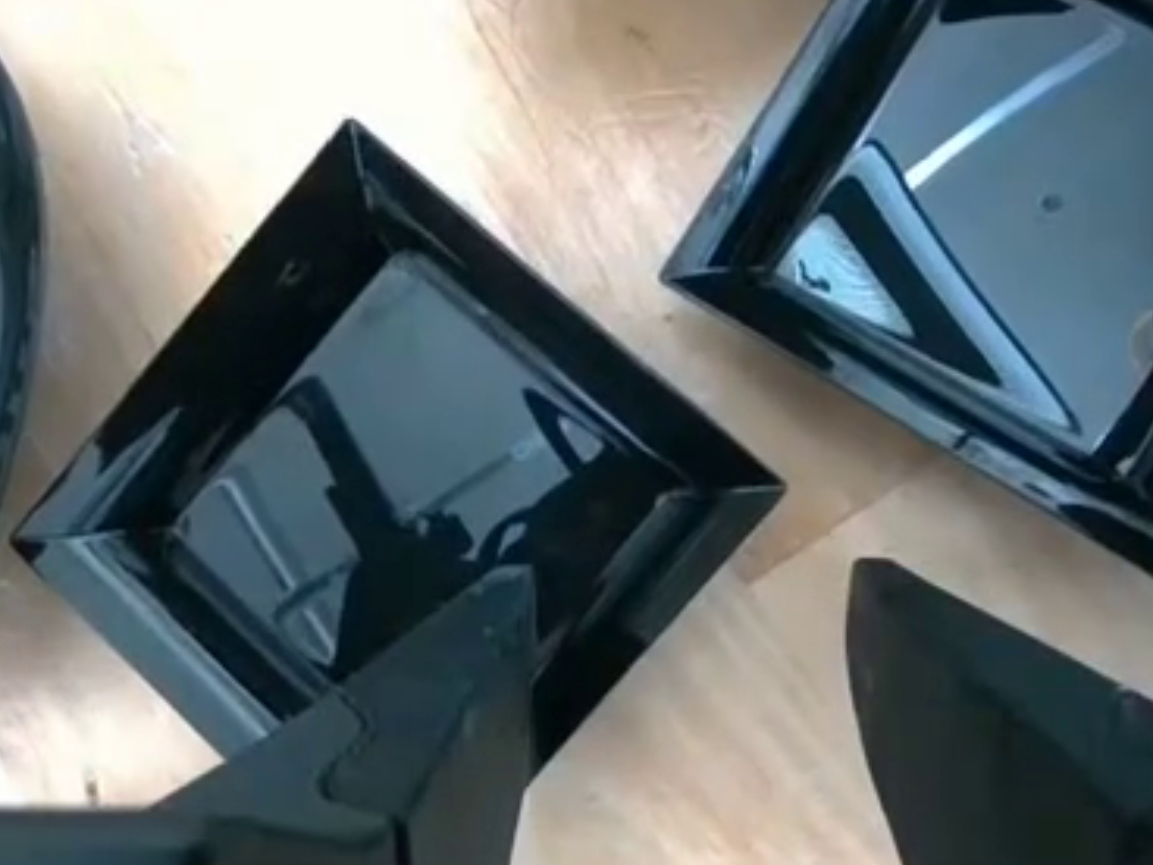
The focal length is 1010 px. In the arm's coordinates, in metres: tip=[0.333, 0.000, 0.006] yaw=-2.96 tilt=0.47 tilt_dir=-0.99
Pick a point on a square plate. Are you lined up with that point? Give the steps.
Square plate: pixel (399, 499)
Where the gripper would land: (685, 597)
Gap right in the picture ≈ -0.035 m
Gap up in the picture ≈ 0.011 m
Picture right, in the arm's axes = (cos(yaw), sin(yaw)) = (cos(-2.96), sin(-2.96)) = (-0.984, -0.181)
Picture up, in the arm's axes = (-sin(yaw), cos(yaw)) = (0.181, -0.984)
Move = gap right × picture right + gap up × picture up = -0.035 × (-0.984, -0.181) + 0.011 × (0.181, -0.984) = (0.036, -0.004) m
New position = tip + move = (0.333, 0.000) + (0.036, -0.004) = (0.369, -0.004) m
Distance to move = √(0.036² + (-0.004)²) = 0.036 m
Lined up (within 0.02 m)? 0.036 ≥ 0.02, so no
